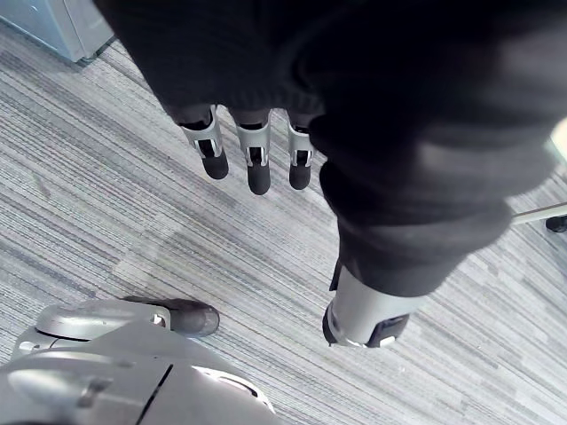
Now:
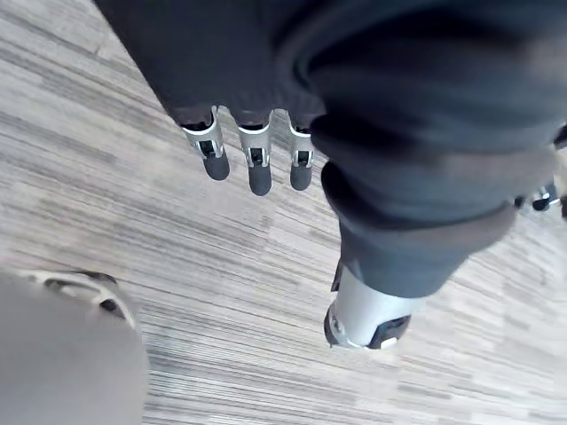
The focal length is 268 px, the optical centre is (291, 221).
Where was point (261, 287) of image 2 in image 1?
[350, 355]
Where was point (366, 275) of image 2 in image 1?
on the gripper
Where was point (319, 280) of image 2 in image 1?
[402, 355]
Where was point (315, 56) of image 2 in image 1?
on the gripper
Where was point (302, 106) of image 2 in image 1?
on the gripper
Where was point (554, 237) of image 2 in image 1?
out of view
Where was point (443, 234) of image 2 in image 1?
on the gripper
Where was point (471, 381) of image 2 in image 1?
out of view
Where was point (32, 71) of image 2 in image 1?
hidden
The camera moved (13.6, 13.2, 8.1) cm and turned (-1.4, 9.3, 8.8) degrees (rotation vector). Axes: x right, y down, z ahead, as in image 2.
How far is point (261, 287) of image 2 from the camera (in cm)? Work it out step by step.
Match in image 1: (350, 355)
Lens distortion: small
Corrected for the turn = (350, 355) rotated by (1.4, -9.3, -8.8) degrees = (324, 337)
Disparity in x = 324 - 261 = 63 px
Pixels from centre = 324 - 291 = 33 px
Depth = (focal length * move right - pixels from centre * move ahead) / disparity = (268 * 13.6 - 33 * 8.1) / 63 = (3644.8 - 267.3) / 63 = 3377.5 / 63 = 53.6 cm
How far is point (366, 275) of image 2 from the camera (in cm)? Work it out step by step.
Match in image 1: it moves with the camera, so can't triangulate
Depth by eye ≈ 9.3 cm
